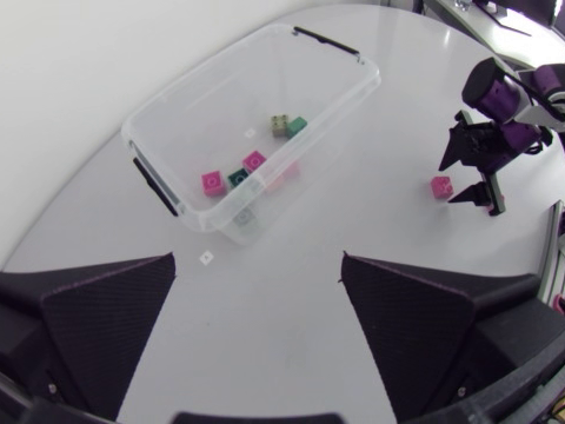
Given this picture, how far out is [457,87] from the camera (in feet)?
1.63

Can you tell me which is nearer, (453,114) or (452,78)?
(453,114)

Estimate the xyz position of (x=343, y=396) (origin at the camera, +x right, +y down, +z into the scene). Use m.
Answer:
(0.087, 0.248, 0.291)

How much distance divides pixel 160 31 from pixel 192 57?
121 mm

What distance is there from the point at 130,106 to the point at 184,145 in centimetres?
28.6

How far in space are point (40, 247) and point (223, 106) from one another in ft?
1.63

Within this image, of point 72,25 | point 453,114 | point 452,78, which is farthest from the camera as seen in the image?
point 452,78

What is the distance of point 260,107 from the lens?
1.422ft

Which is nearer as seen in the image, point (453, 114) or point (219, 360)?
point (219, 360)

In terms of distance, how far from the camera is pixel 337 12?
2.141ft

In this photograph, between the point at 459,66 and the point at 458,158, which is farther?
the point at 459,66

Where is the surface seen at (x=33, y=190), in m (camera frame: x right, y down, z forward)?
(-0.539, -0.035, 0.392)

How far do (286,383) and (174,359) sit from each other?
160 millimetres

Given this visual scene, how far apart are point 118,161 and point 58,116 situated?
0.554 ft

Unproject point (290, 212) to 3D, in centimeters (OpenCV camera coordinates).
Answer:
(1.2, 0.1, 40.2)

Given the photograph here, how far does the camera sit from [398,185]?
40.7cm

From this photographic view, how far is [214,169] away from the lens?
437 millimetres

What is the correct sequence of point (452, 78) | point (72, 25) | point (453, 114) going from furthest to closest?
point (452, 78)
point (453, 114)
point (72, 25)

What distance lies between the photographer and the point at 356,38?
58.3 cm

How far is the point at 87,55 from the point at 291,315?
0.57 meters

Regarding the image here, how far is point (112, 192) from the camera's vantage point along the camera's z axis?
439 millimetres

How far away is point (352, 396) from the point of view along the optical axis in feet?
0.95

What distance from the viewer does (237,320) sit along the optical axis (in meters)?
0.34
